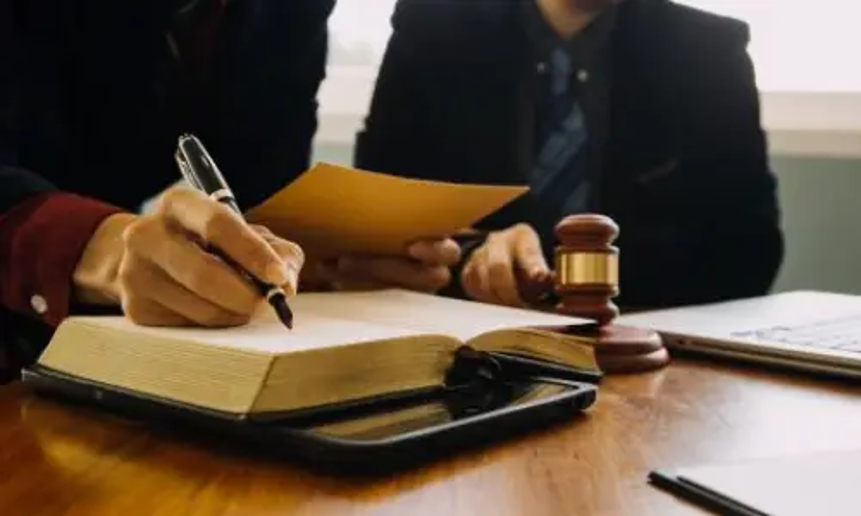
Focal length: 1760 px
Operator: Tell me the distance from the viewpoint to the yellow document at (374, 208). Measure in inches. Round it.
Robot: 49 inches
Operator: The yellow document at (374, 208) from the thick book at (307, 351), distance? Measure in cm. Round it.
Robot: 32 centimetres
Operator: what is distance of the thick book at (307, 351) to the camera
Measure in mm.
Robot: 936 millimetres
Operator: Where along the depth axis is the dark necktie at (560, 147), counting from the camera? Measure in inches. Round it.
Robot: 86 inches
